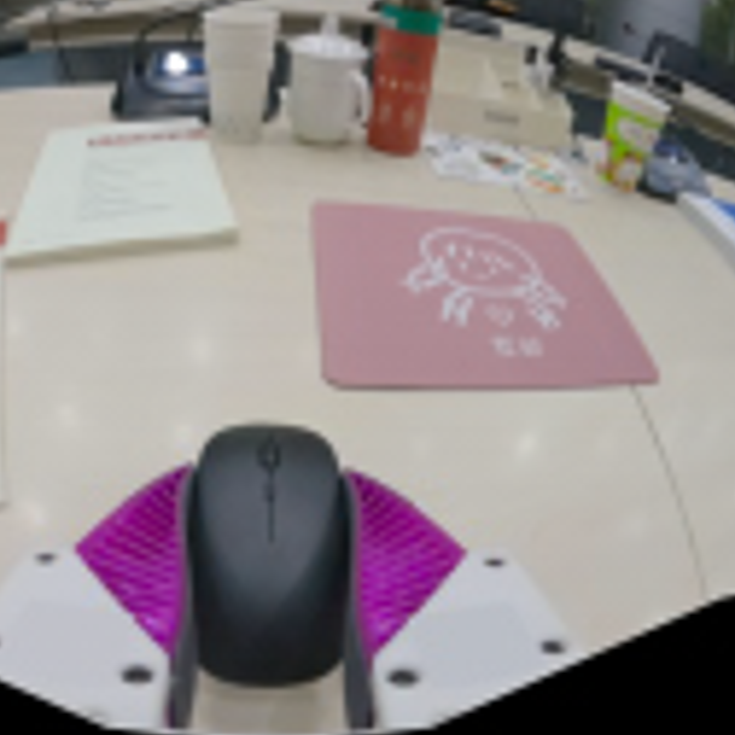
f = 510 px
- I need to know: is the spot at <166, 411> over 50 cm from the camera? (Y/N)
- N
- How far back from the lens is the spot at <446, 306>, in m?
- ~0.359 m
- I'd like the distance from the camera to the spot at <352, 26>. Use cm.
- ~139.2 cm
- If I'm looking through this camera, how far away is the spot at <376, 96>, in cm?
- ~49.8 cm
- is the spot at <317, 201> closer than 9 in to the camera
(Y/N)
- N
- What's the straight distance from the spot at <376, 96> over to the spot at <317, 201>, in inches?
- ~6.6 in
